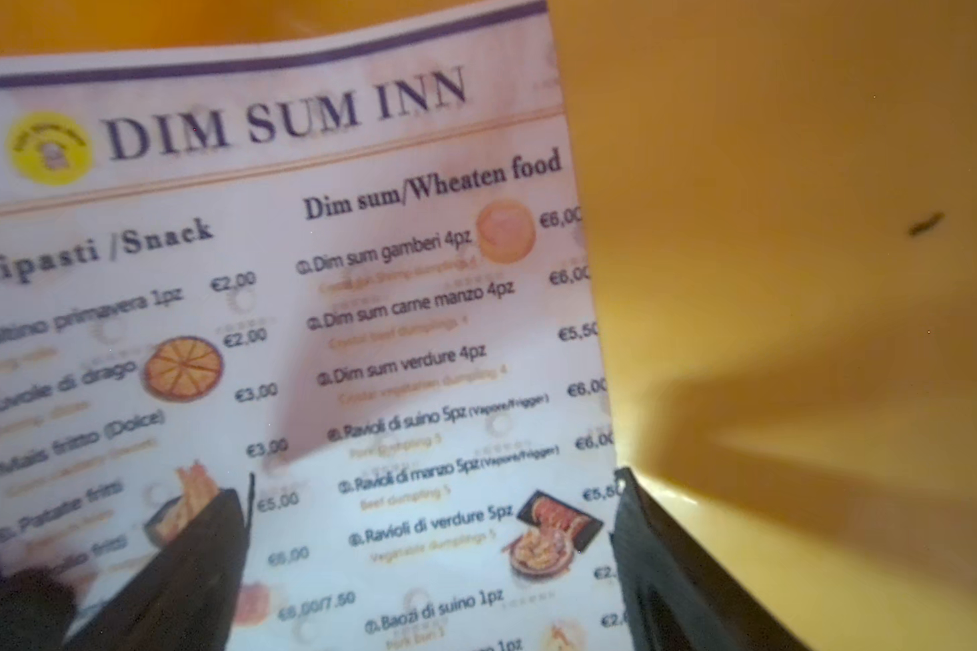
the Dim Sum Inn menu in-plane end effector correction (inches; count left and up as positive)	2.1, 1.6
